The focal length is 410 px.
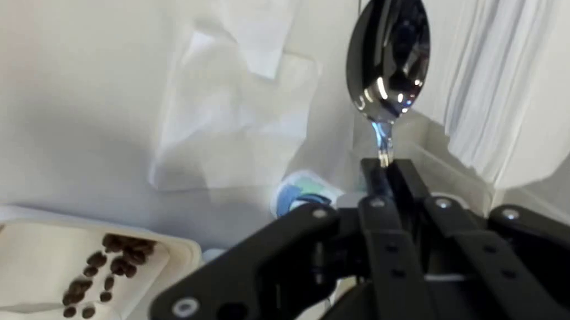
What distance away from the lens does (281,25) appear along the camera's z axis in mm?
304

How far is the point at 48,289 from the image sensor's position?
0.984ft

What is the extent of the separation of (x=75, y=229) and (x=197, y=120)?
11.0cm

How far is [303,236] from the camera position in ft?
0.36

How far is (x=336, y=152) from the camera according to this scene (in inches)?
16.59

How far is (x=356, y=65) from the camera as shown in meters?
0.16

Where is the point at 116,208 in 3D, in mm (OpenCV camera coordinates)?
(-121, 35, 304)

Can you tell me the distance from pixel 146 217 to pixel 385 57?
0.24 metres

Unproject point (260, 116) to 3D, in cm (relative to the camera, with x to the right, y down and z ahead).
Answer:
(-2.0, -3.6, 33.8)

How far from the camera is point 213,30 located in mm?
275

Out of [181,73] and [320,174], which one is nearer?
[181,73]

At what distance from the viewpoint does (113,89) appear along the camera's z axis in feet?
0.85

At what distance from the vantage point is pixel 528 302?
0.248ft

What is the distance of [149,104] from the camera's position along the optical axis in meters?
0.28

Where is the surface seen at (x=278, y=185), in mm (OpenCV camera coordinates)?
(-6, 25, 395)

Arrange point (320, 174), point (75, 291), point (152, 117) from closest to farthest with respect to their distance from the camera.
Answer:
point (152, 117)
point (75, 291)
point (320, 174)

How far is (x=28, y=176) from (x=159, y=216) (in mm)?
98

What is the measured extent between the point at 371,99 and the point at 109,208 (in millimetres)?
219

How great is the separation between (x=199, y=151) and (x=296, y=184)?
0.370 feet

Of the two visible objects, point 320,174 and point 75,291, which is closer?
point 75,291

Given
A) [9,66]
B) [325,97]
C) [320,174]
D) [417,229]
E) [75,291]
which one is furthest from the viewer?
[320,174]

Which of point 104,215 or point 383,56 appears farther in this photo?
point 104,215

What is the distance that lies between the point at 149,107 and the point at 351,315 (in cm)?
22.9
